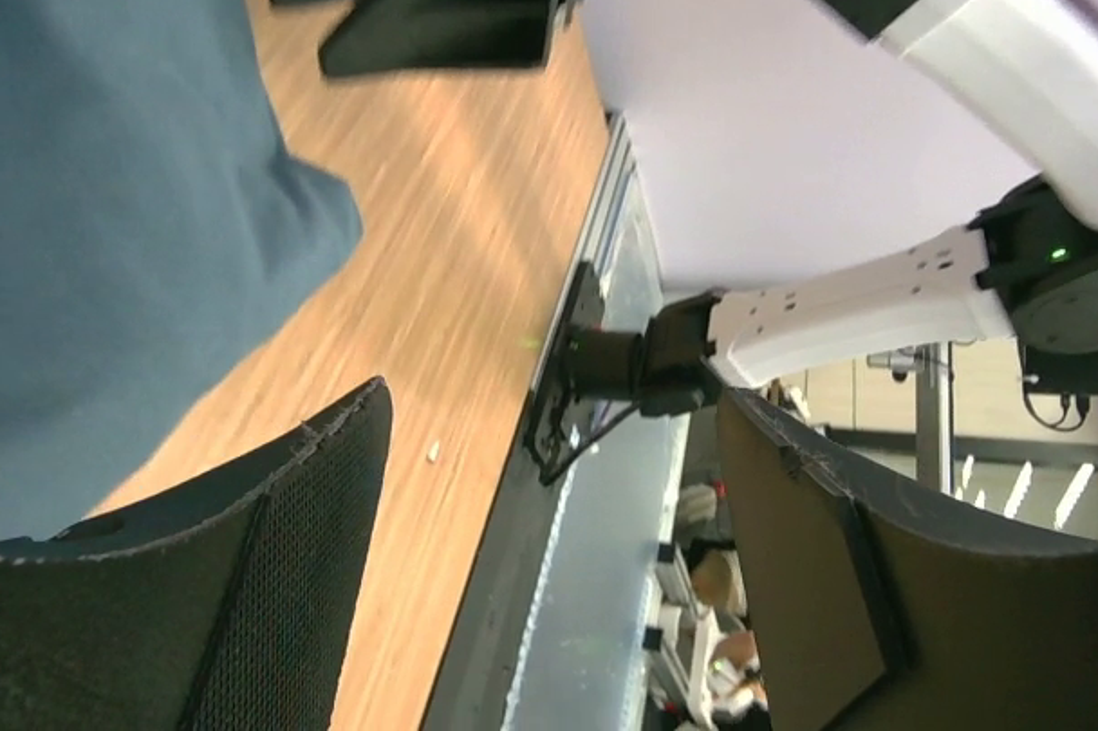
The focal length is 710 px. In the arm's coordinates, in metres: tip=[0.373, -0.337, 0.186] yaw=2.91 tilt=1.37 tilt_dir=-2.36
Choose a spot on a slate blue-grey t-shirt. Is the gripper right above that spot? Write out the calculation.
Slate blue-grey t-shirt: pixel (165, 233)
Where the gripper would land: (111, 385)
Gap right in the picture: about 0.009 m
Gap up in the picture: about 0.044 m
Picture right, in the arm's axes = (cos(yaw), sin(yaw)) = (cos(2.91), sin(2.91)) = (-0.973, 0.230)
Picture up, in the arm's axes = (-sin(yaw), cos(yaw)) = (-0.230, -0.973)
Move = gap right * picture right + gap up * picture up = 0.009 * (-0.973, 0.230) + 0.044 * (-0.230, -0.973) = (-0.019, -0.041) m
Target = tip + move = (0.373, -0.337) + (-0.019, -0.041) = (0.354, -0.378) m
Distance to move = sqrt((-0.019)^2 + (-0.041)^2) = 0.045 m
Lined up (within 0.02 m)? 0.045 >= 0.02, so no
